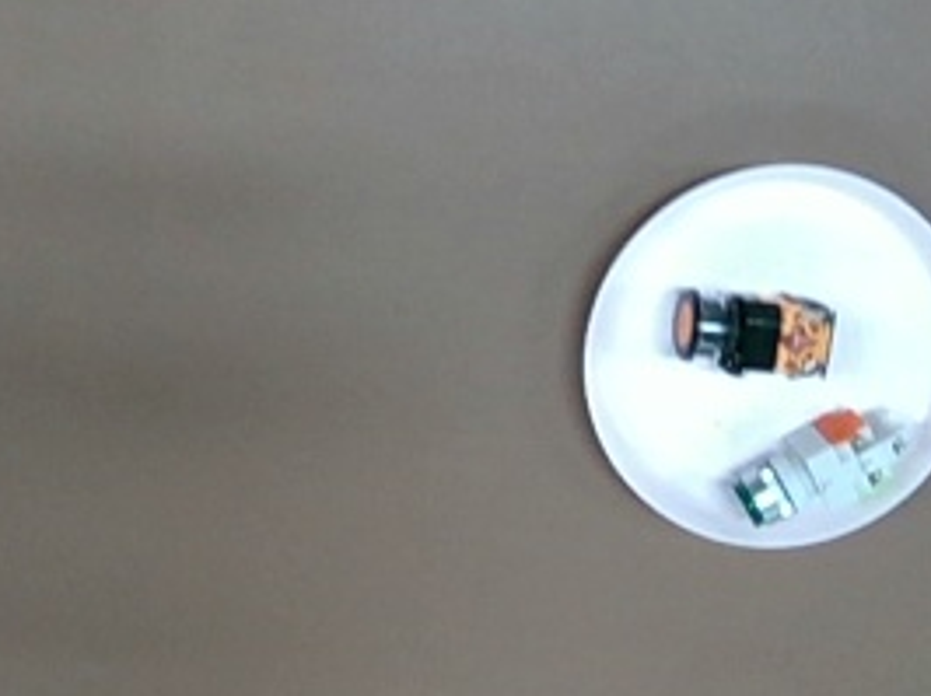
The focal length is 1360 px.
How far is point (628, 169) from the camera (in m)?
0.64
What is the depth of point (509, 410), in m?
0.66
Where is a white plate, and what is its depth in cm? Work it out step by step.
Location: (803, 229)
Opposite edges: (780, 166), (780, 547)
Size in pixels = 547 − 166 = 381 px
Actual size ≈ 18.2 cm
Distance = focal length × actual size / size in pixels = 1360 × 18.2 / 381 = 65.0 cm
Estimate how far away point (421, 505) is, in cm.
66.9
